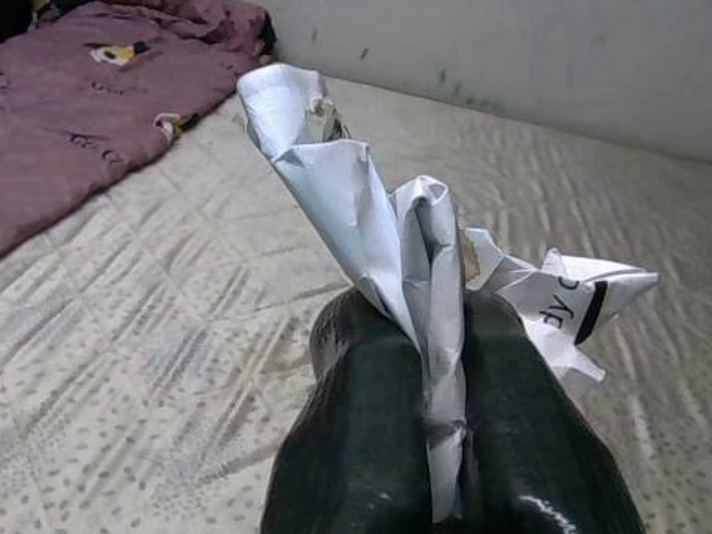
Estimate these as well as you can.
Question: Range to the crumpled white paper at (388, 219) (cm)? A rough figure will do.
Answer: Looks like 8 cm.

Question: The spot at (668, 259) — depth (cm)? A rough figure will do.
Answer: I'd say 93 cm.

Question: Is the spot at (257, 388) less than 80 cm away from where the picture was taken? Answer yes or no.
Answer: Yes

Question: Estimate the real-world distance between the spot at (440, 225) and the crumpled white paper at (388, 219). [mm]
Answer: roughly 7 mm

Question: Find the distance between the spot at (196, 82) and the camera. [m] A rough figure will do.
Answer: The spot at (196, 82) sits about 1.14 m away.

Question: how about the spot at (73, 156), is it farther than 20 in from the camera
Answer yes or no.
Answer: Yes

